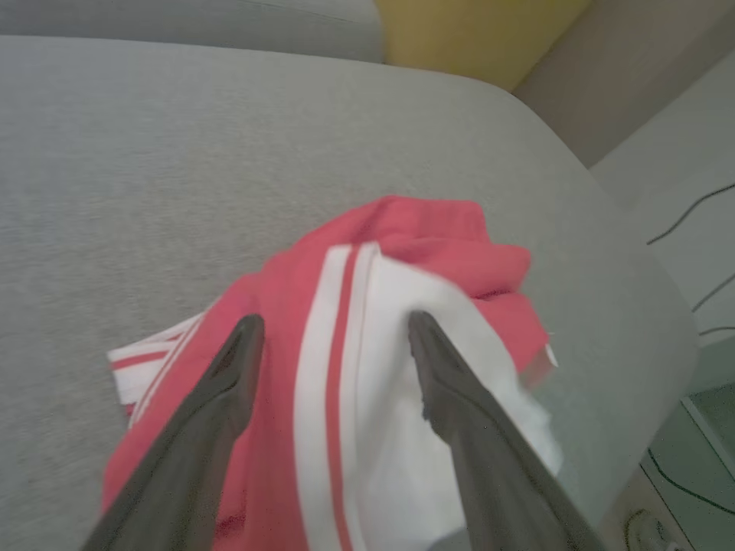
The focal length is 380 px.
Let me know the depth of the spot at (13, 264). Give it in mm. ~152 mm
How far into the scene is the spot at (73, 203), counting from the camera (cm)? ~18.1 cm
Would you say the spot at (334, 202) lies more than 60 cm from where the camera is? no
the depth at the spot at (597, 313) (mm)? ~383 mm
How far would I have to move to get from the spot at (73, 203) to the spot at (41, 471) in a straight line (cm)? ~12.9 cm
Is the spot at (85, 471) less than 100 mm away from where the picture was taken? no
